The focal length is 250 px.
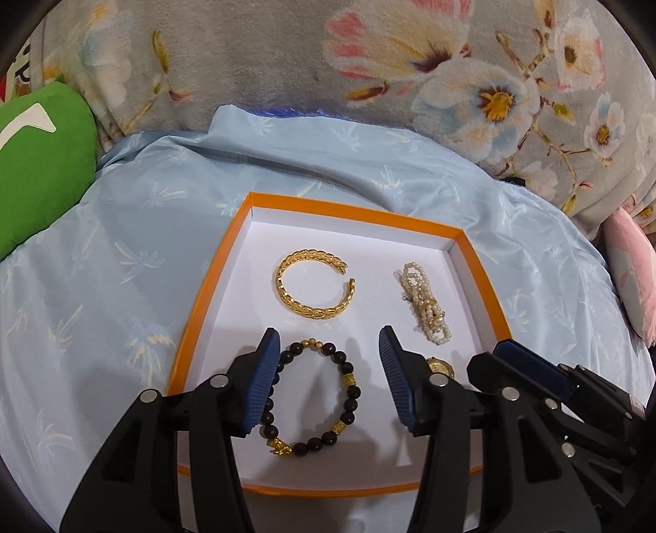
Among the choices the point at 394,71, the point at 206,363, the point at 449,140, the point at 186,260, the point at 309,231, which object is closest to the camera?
the point at 206,363

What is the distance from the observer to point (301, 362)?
143mm

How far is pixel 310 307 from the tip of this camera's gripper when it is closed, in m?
0.039

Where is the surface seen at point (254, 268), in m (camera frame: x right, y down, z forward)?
(-0.055, 0.002, 0.185)

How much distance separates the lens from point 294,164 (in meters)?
0.252

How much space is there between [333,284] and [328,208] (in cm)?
6.8

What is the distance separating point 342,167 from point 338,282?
0.133 m

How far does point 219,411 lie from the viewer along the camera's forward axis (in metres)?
0.062

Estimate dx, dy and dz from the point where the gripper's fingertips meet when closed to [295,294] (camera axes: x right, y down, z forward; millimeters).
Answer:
(-23, -15, 46)

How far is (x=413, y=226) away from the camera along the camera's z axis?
0.223 m

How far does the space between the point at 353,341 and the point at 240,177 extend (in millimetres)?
204

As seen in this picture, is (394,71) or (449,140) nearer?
(394,71)

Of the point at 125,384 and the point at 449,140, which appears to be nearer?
the point at 125,384

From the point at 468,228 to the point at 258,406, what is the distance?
286 mm

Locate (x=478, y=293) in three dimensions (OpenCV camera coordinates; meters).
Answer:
(0.128, 0.023, 0.187)

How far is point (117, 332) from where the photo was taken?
0.122 m

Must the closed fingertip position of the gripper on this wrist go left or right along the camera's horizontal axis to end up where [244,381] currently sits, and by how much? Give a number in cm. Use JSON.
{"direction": "left", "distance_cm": 2.9}

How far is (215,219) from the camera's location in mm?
216

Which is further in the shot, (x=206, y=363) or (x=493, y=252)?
(x=493, y=252)

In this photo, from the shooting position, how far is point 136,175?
0.743 ft

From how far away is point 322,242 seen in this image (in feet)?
0.712

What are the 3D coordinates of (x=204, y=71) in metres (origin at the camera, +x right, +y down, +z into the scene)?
(-0.160, -0.253, 0.225)

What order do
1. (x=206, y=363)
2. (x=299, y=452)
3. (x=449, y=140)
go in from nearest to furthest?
(x=299, y=452)
(x=206, y=363)
(x=449, y=140)

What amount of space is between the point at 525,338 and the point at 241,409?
0.241 metres

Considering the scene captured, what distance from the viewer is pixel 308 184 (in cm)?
25.8

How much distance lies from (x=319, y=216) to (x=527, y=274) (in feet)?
0.808

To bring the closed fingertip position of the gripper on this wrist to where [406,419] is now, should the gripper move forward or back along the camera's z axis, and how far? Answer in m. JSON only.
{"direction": "back", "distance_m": 0.062}
